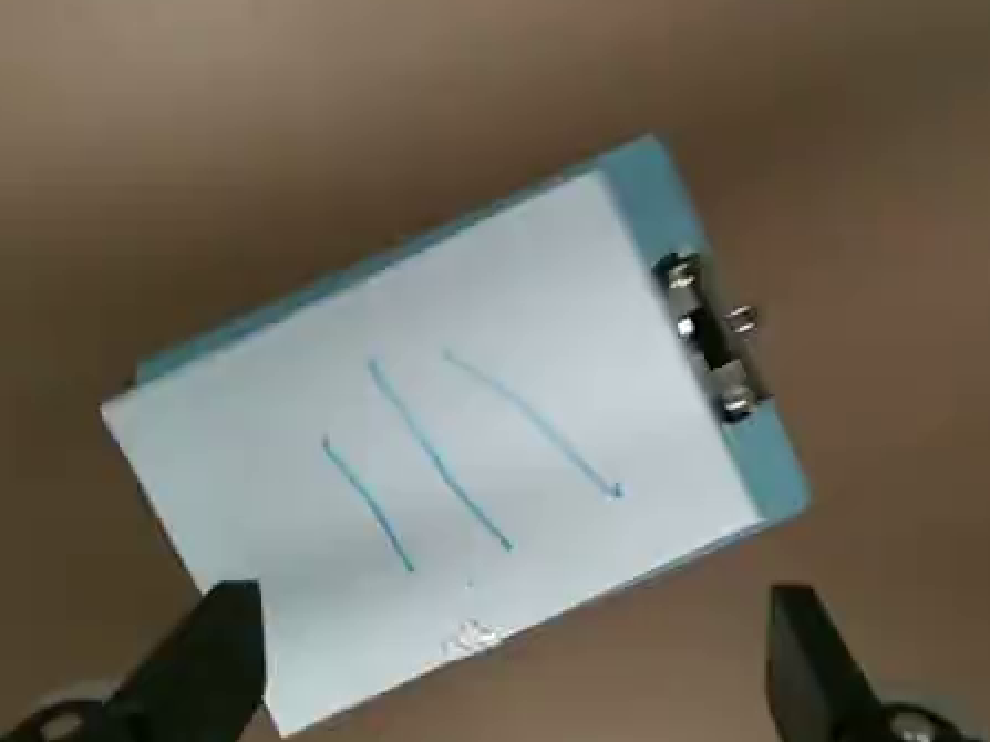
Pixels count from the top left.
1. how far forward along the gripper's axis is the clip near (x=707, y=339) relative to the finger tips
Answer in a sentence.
The along-axis distance from the fingertips to the clip near (x=707, y=339) works out to 12.3 in.
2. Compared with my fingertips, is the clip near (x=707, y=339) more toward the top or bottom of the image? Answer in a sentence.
The clip near (x=707, y=339) is nearer the top of the image than the fingertips.
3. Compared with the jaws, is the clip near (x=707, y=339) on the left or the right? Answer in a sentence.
With respect to the fingers, the clip near (x=707, y=339) is located on the right.
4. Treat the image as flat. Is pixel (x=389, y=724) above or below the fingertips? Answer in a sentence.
In the image, pixel (x=389, y=724) is below the fingertips.
